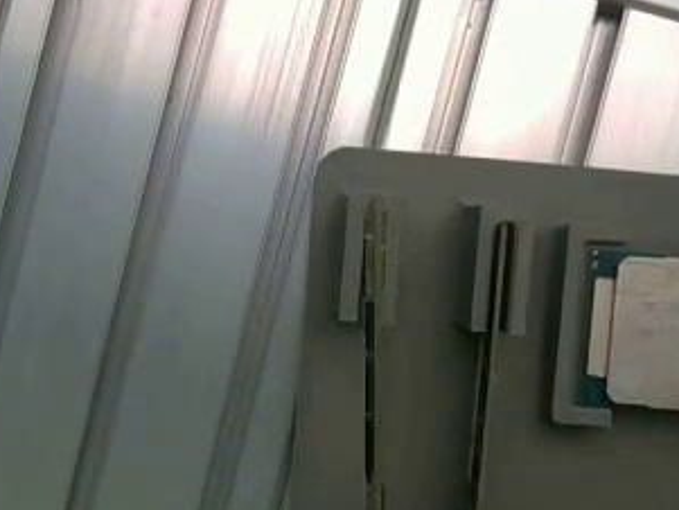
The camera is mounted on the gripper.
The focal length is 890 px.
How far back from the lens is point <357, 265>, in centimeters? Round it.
From the viewpoint of this photo, point <357, 265> is 25 cm away.
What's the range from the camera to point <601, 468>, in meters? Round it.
The distance between the lens and point <601, 468> is 0.27 m.
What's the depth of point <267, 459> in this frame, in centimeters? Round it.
From the lens, point <267, 459> is about 27 cm away.
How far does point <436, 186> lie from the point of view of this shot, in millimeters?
Point <436, 186> sits 266 mm from the camera.
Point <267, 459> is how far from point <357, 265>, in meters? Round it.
Point <267, 459> lies at a distance from point <357, 265> of about 0.07 m.
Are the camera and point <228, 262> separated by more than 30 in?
Nope
